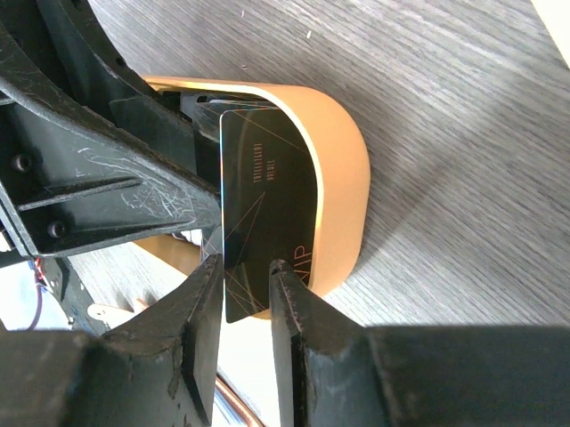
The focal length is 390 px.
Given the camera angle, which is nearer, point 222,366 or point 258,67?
point 258,67

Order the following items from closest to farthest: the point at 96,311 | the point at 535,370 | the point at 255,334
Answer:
the point at 535,370
the point at 255,334
the point at 96,311

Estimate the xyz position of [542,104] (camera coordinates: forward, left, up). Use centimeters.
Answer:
(12.3, -7.8, 3.3)

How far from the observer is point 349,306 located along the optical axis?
191mm

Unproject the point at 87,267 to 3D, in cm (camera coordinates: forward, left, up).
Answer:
(41.9, 22.4, -6.1)

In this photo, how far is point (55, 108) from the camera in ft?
0.42

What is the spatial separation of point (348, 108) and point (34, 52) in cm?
13.5

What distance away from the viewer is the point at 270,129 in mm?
138

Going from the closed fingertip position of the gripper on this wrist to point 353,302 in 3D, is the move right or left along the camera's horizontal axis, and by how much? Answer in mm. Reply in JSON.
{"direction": "right", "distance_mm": 48}

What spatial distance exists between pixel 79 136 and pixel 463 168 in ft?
0.46

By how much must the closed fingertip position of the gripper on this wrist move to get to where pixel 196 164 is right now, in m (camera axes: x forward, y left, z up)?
(0.030, 0.026, 0.043)

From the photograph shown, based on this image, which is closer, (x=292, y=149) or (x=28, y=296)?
(x=292, y=149)

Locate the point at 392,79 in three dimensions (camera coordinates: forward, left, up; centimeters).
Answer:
(15.1, -4.1, 5.1)

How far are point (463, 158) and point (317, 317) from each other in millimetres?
88

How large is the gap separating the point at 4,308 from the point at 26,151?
92.8 centimetres

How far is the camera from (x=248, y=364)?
257 mm

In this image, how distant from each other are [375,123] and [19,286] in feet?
2.48

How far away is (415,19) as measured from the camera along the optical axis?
5.52 inches

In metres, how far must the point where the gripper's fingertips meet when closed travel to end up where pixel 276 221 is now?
0.02

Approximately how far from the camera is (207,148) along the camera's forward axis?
0.18 metres

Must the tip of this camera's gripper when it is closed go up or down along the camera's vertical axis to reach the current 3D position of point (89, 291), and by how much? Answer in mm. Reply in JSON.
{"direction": "down", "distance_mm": 72}

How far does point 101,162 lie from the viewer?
0.460 feet

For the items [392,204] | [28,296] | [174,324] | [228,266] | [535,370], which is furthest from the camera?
[28,296]

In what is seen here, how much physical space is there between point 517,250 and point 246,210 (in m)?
0.10

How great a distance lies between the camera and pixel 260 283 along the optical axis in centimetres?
15.3

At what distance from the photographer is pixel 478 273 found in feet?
0.48

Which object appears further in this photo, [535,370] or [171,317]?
[171,317]
